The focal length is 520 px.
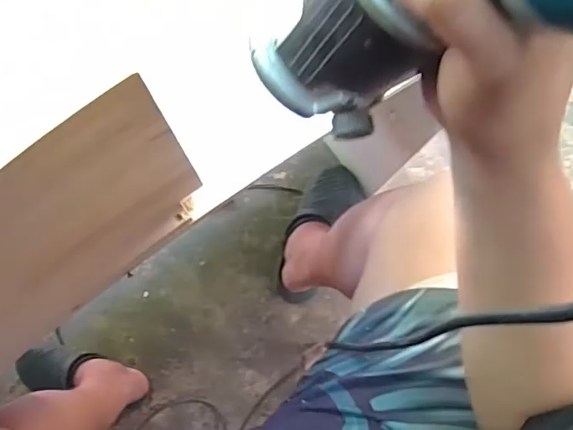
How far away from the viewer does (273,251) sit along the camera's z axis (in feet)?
3.356

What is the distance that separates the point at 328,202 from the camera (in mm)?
960

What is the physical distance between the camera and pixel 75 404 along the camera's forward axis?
71.0 cm

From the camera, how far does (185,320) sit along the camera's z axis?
1002 mm

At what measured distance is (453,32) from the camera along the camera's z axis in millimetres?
165

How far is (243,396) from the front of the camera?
38.38 inches

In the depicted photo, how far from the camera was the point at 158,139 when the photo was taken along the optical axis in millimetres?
335

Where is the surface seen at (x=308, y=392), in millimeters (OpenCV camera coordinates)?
(23, 172, 483)

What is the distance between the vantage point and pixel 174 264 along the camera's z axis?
1.010m

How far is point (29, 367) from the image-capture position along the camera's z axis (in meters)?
0.896
